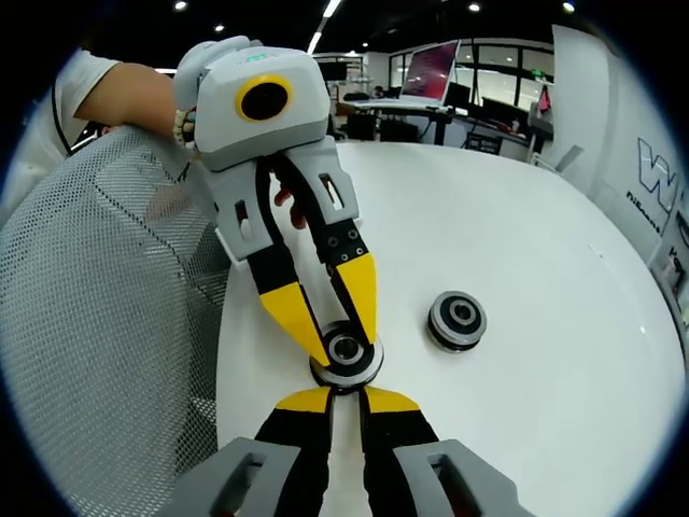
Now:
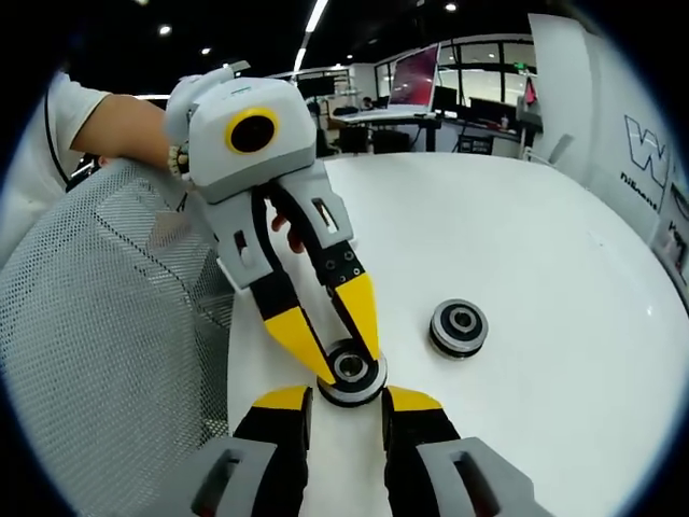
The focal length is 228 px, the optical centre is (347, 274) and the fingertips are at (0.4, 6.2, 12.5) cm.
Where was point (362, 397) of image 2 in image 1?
[355, 382]
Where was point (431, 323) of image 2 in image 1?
[430, 313]
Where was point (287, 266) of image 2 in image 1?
[288, 240]
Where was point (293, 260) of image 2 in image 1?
[294, 235]
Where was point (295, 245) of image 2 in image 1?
[297, 220]
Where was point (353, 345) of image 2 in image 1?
[350, 327]
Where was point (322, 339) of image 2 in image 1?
[319, 318]
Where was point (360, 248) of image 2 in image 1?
[363, 230]
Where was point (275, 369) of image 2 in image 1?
[267, 349]
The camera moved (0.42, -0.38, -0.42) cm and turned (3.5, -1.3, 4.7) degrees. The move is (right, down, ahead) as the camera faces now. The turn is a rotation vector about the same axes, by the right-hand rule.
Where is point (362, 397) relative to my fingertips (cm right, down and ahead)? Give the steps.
In image 1: (355, 382)
Lens distortion: too large to triangulate
Estimated depth ≈ 11.3 cm
Right of the camera ≈ 0.8 cm
Down from the camera ≈ 6.8 cm
Offset = (right, down, depth) - fingertips = (0.8, 6.8, 11.3) - (0.4, 6.2, 12.5) = (0.4, 0.6, -1.2) cm
Would closing now pinch that exact spot? yes
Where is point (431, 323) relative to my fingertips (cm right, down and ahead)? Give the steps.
In image 1: (430, 313)
Lens distortion: small
Without the rotation = (430, 313) rotated by (-3.5, 1.3, -4.7) degrees = (440, 321)
Parallax in x = 440 - 431 = 9 px, too small to triangulate
Estimated depth ≈ 14.9 cm
Right of the camera ≈ 5.9 cm
Down from the camera ≈ 3.4 cm
Offset = (right, down, depth) - fingertips = (5.9, 3.4, 14.9) - (0.4, 6.2, 12.5) = (5.5, -2.8, 2.4) cm
Would closing now pinch that exact spot? no
